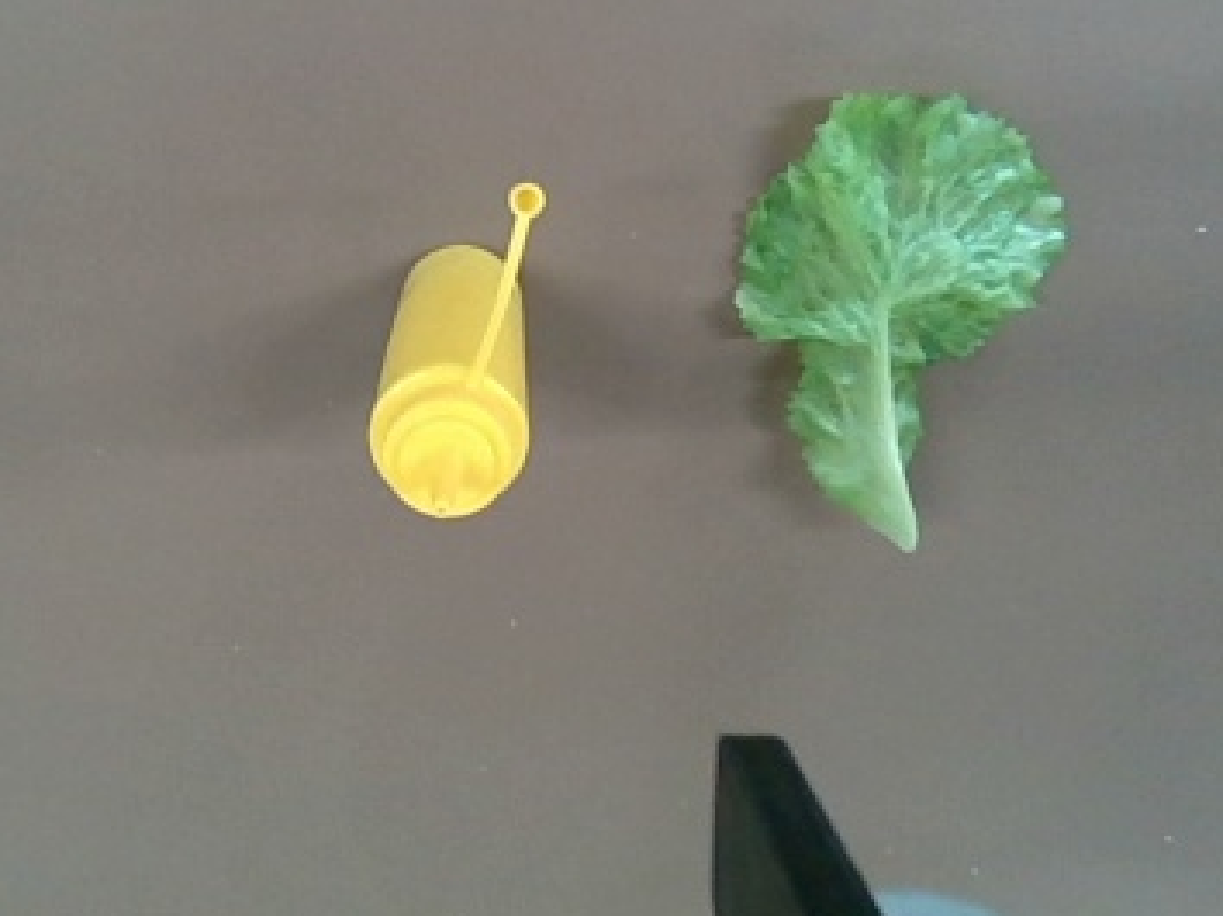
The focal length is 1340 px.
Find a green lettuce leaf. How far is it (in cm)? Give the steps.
Position in the image: (917, 229)
Endpoints: (802, 440), (968, 105)
Size in the image = √((968 - 802)² + (440 - 105)²) = 374 px
Real size ≈ 14.1 cm
Distance = focal length · real size / size in the image = 1340 · 14.1 / 374 = 50.5 cm
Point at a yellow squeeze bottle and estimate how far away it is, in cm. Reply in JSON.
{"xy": [450, 426], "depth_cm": 38.7}
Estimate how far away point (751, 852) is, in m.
0.13
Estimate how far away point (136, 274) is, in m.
0.54
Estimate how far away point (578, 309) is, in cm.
53.4
